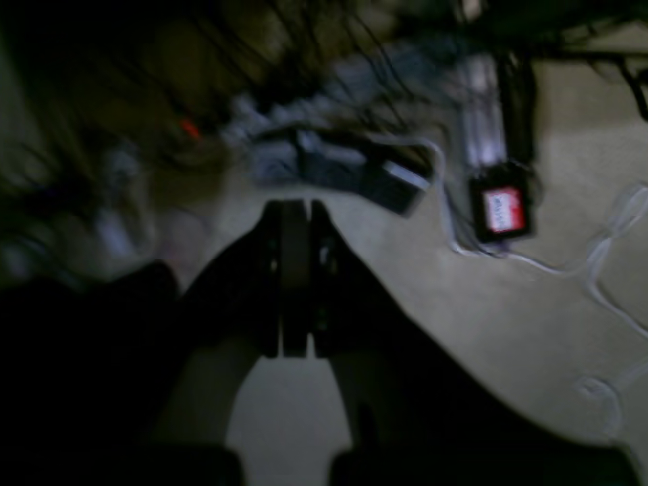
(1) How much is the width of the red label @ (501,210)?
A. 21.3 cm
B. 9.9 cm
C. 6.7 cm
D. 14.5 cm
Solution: C. 6.7 cm
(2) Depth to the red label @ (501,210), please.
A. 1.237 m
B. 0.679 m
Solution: B. 0.679 m
